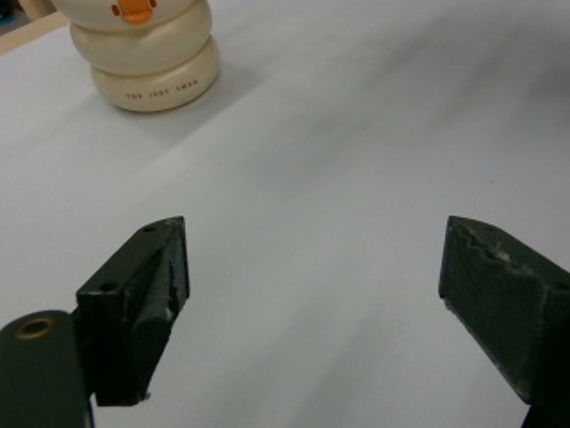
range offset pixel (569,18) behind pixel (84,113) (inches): 1.9
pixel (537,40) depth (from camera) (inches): 13.4
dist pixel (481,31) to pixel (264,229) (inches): 11.5
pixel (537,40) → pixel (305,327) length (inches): 13.2
